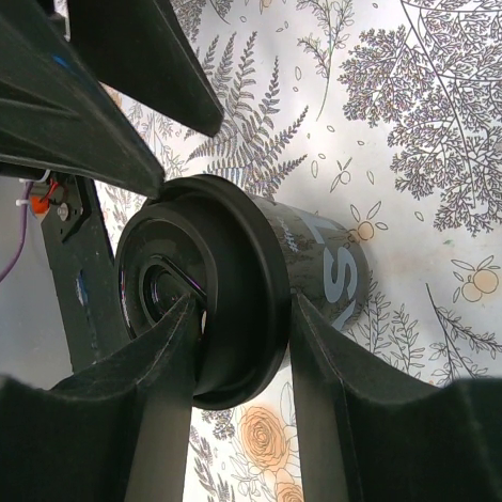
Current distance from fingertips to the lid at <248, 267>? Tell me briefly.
The distance from the fingertips to the lid at <248, 267> is 1.8 centimetres.
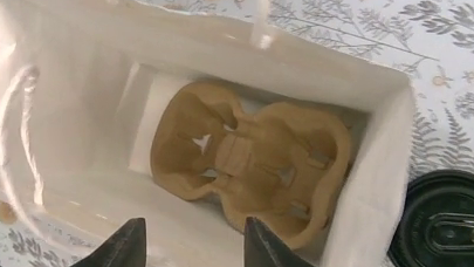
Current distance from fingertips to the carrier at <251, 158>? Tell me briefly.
The distance from the fingertips to the carrier at <251, 158> is 23.1 centimetres.
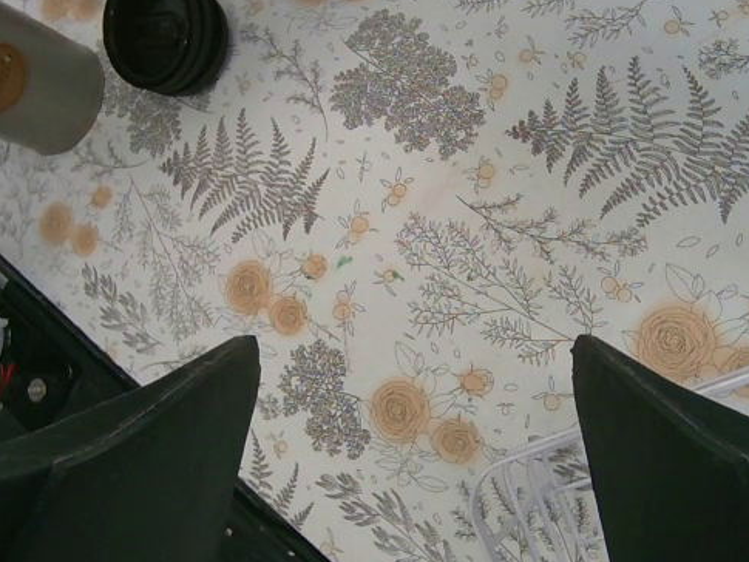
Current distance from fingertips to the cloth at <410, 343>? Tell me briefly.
The distance from the fingertips to the cloth at <410, 343> is 24.7 centimetres.
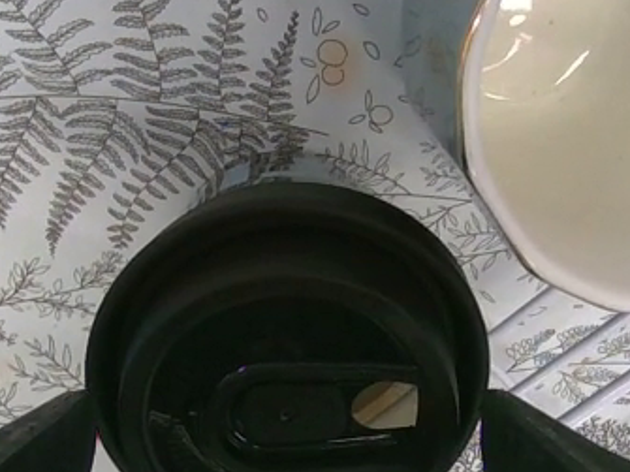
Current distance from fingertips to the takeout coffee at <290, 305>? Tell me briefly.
The distance from the fingertips to the takeout coffee at <290, 305> is 2.1 centimetres.
